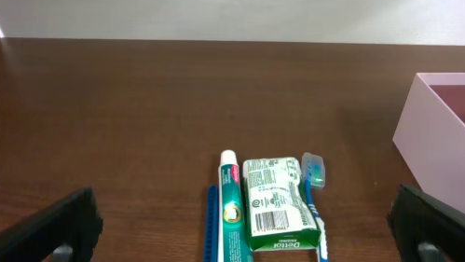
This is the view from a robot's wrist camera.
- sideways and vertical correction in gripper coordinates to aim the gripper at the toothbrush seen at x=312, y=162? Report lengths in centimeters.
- 6.8 centimeters to the right and 12.9 centimeters down
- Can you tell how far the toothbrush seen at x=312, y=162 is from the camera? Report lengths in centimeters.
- Approximately 31.4 centimeters
